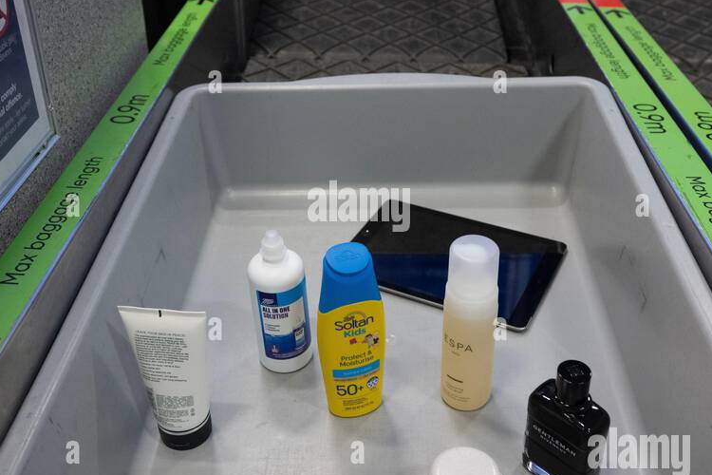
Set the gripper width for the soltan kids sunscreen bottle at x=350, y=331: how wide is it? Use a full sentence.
A grasp on the soltan kids sunscreen bottle at x=350, y=331 requires a jaw opening of about 2 in.

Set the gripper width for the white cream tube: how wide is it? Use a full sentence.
A grasp on the white cream tube requires a jaw opening of about 2 in.

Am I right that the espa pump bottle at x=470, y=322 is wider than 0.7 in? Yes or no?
yes

